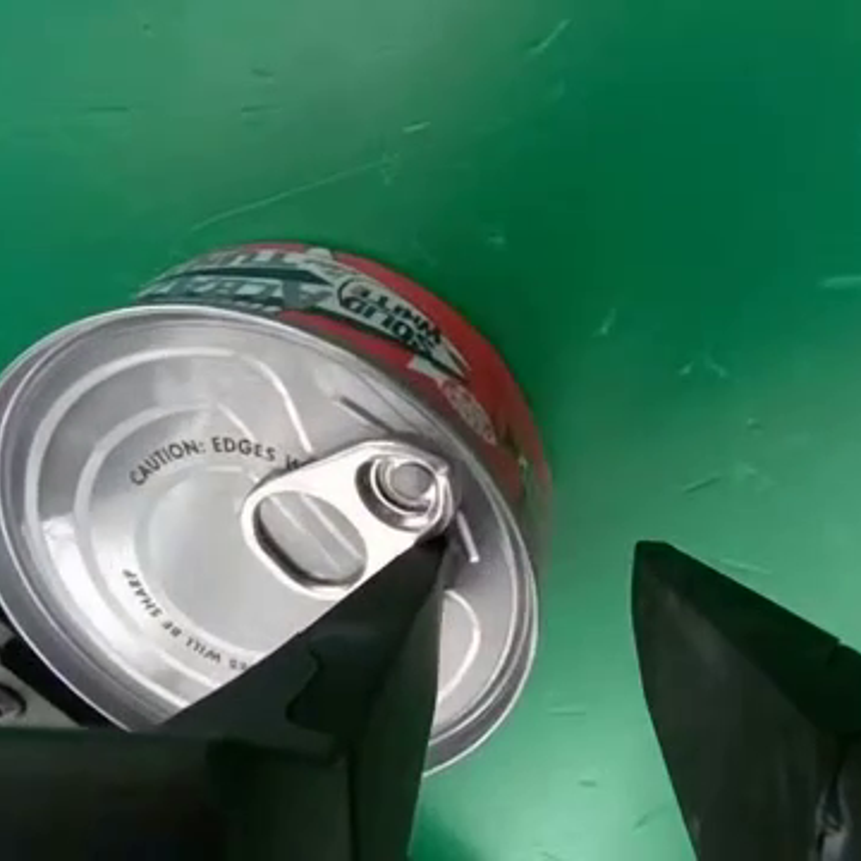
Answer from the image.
what in-plane offset gets the end effector aligned with the silver-lidded tin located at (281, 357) in the wrist cam view
Roughly is fine. Say it as you would aloud.
left thirty millimetres and up thirty-one millimetres
